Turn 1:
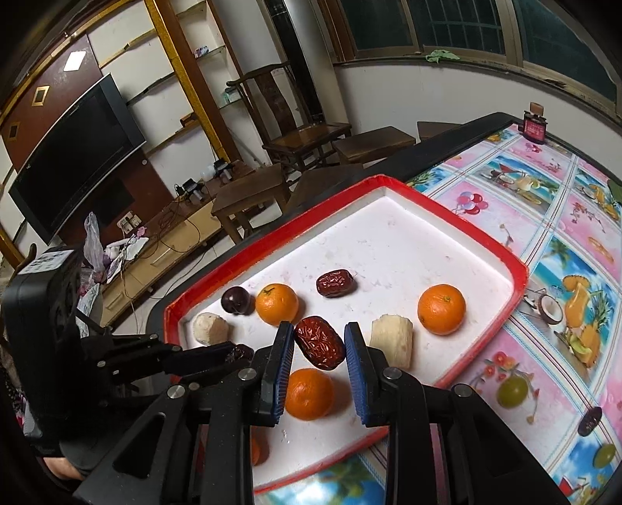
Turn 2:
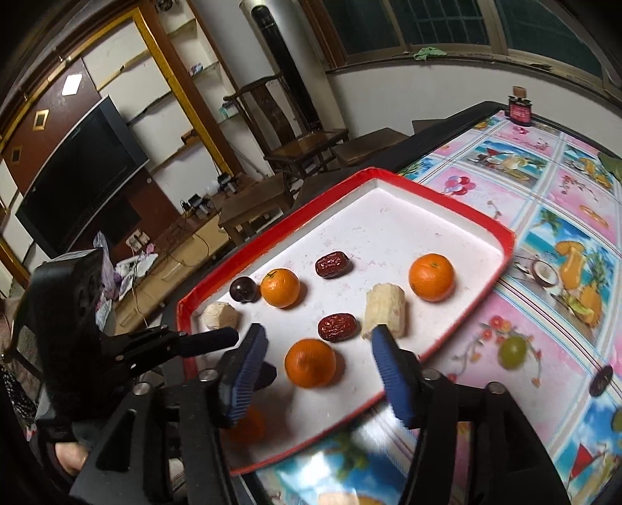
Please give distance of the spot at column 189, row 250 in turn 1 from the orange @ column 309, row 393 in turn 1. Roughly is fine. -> About 1686 mm, straight-line.
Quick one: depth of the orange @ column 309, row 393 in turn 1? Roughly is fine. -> 133 mm from the camera.
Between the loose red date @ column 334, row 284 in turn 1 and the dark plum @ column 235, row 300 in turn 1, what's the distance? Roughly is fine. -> I'd say 94 mm.
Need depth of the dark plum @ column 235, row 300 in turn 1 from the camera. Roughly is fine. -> 213 mm, roughly.
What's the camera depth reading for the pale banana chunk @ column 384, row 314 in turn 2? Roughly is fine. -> Somewhere near 155 mm.
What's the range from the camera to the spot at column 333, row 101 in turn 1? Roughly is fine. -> About 1544 mm from the camera.
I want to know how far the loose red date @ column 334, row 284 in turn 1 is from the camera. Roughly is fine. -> Around 199 mm.
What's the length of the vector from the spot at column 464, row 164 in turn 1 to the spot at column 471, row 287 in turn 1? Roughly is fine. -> The distance is about 229 mm.
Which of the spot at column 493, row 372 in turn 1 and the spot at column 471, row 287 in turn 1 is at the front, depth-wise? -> the spot at column 493, row 372 in turn 1
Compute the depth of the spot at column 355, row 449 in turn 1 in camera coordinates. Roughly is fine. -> I'd say 109 mm.
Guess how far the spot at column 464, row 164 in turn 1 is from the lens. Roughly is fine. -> I'd estimate 292 mm.
